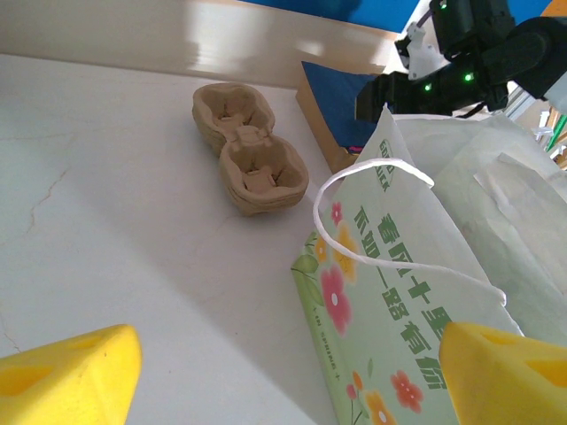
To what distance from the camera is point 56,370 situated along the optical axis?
6.8cm

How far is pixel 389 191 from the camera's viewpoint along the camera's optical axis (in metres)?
0.238

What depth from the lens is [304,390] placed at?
367mm

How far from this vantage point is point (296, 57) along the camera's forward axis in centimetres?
65.3

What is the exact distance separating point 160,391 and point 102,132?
351 millimetres

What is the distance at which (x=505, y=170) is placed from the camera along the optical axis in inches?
11.11

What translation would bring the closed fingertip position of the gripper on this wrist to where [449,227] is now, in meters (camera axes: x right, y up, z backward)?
(0.090, 0.026, -0.098)

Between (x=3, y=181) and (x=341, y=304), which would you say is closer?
(x=341, y=304)

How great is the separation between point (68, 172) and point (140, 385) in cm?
27.5

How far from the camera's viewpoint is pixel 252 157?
47.2 centimetres

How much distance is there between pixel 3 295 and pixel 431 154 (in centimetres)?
42.7

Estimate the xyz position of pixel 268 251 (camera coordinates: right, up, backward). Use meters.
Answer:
(-0.020, -0.051, -0.452)

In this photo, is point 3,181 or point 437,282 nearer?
point 437,282

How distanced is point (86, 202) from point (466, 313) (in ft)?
1.361

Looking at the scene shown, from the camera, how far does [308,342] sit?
39.8 centimetres

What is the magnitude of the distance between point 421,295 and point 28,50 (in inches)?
26.25

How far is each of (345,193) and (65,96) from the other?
452 mm

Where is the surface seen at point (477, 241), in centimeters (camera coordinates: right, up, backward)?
(17.4, -2.6, -31.2)

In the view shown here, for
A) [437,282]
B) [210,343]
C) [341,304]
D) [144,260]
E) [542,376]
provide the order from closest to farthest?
[542,376], [437,282], [341,304], [210,343], [144,260]

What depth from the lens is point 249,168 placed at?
48.0 cm

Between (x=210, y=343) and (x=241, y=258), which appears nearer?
(x=210, y=343)

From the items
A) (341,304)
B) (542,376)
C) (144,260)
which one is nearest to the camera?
(542,376)

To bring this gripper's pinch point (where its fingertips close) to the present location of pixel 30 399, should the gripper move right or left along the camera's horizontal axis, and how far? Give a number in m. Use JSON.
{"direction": "left", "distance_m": 0.044}

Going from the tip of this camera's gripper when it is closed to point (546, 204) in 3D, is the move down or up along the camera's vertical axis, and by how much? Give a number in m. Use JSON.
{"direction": "up", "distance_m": 0.040}

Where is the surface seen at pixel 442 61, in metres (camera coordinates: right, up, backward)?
(0.209, 0.199, -0.456)

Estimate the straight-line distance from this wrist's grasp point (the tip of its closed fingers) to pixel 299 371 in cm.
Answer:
31.5

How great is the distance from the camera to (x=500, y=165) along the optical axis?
0.938ft
